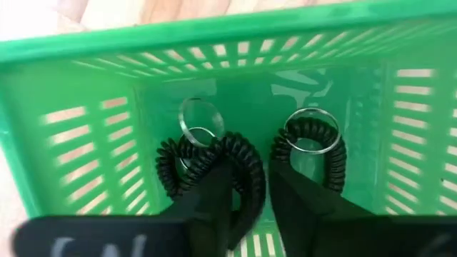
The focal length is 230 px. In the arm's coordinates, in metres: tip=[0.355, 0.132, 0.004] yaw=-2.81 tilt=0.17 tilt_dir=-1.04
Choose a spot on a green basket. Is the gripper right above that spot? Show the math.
Green basket: at (213, 32)
Spot straight below the gripper: (251, 170)
Offset right in the picture ≈ -0.012 m
Offset up in the picture ≈ 0.049 m
Picture right, in the arm's axes = (cos(yaw), sin(yaw)) = (cos(-2.81), sin(-2.81)) = (-0.946, -0.326)
Picture up, in the arm's axes = (-sin(yaw), cos(yaw)) = (0.326, -0.946)
Move = offset right × picture right + offset up × picture up = -0.012 × (-0.946, -0.326) + 0.049 × (0.326, -0.946) = (0.027, -0.042) m
New position = tip + move = (0.355, 0.132) + (0.027, -0.042) = (0.382, 0.090) m
Distance to move = √(0.027² + (-0.042)²) = 0.050 m
Lined up (within 0.02 m)? 0.050 ≥ 0.02, so no
